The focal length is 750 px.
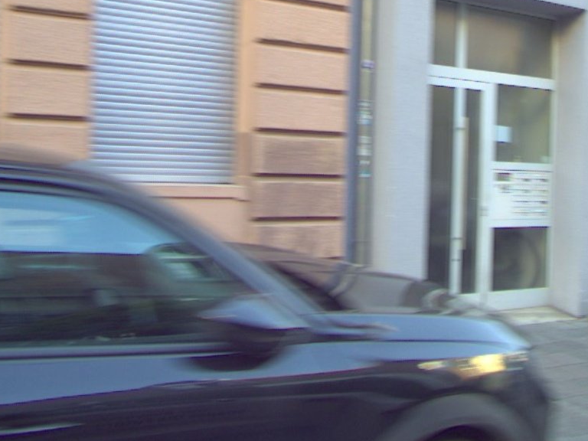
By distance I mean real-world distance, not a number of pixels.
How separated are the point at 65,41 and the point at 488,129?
419 centimetres

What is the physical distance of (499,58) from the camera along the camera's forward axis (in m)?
8.08

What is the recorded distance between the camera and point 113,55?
5.49 meters

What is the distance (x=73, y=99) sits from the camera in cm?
507

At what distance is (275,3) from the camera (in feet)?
19.0

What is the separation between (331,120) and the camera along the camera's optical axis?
20.1 ft

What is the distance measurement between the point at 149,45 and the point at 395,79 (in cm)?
204

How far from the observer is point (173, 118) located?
5.79m

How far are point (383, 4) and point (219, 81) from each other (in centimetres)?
151

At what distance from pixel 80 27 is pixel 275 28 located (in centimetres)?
149

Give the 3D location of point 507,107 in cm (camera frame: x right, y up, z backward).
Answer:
(243, 124, -846)

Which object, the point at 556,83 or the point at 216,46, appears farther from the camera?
the point at 556,83

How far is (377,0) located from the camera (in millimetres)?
6319

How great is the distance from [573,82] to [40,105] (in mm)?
5199

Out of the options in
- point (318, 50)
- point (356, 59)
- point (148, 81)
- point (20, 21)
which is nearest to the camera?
point (20, 21)

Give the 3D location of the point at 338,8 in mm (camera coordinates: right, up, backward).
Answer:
(368, 1689, -6127)

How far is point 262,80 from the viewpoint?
19.0ft

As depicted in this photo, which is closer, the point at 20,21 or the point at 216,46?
the point at 20,21

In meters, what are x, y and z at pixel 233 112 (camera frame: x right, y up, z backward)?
(-0.49, 0.84, -6.03)

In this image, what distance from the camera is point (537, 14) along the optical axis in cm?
759

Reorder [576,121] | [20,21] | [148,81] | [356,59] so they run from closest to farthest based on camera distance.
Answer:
[20,21]
[148,81]
[356,59]
[576,121]

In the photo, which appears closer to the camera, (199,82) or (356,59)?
(199,82)

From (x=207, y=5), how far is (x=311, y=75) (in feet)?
3.21
